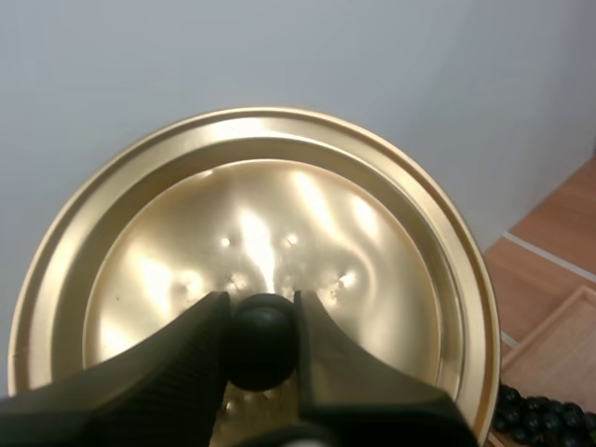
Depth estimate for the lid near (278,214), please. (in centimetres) 15.9cm
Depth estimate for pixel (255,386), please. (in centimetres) 11.8cm
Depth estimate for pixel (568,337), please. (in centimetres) 49.5cm
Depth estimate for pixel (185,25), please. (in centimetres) 25.7cm
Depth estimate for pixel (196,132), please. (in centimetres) 15.6cm
